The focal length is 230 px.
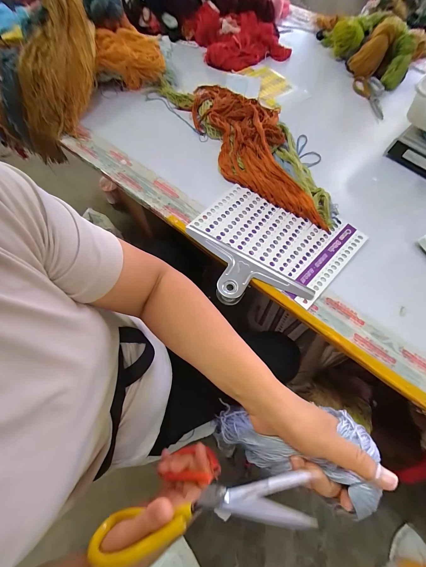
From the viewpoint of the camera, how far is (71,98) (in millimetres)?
611

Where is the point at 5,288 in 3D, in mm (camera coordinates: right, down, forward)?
(-157, 4, 177)

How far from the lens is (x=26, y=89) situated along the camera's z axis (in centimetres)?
57.3

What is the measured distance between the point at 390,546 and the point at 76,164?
1919 millimetres

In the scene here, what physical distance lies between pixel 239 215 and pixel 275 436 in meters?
0.428

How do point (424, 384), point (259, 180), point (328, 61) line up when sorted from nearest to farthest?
point (424, 384) → point (259, 180) → point (328, 61)

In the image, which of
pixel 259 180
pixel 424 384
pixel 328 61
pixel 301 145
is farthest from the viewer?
pixel 328 61

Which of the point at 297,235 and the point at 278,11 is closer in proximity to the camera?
the point at 297,235

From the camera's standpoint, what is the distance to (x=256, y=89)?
0.824 metres

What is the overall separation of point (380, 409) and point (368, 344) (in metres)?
0.355

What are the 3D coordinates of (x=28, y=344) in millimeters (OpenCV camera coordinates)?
(-150, 49, 189)

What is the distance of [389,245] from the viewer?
1.699ft

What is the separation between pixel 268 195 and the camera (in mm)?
545

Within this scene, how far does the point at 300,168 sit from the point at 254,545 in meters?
1.111

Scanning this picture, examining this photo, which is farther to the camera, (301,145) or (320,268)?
(301,145)

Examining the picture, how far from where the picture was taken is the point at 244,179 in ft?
1.843

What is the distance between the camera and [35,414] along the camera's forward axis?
19.2cm

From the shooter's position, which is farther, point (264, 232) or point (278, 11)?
point (278, 11)

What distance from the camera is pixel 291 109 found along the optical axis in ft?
2.506

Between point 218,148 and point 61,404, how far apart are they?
0.671m

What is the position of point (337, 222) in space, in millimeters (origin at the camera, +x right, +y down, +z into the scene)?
(285, -139, 535)

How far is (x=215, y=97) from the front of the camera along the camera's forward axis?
0.668 metres

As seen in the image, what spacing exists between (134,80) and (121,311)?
0.771m
